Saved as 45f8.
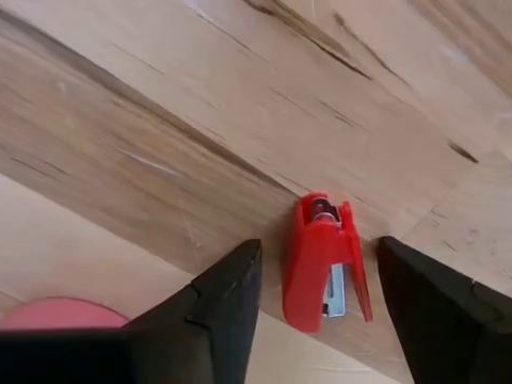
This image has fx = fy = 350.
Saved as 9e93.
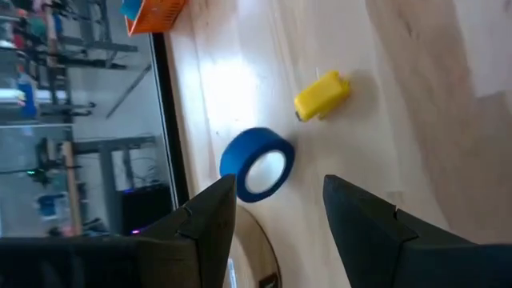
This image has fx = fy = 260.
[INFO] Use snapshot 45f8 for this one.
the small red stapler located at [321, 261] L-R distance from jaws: 0.003 m to the left.
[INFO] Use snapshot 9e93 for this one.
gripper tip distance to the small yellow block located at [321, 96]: 0.096 m.
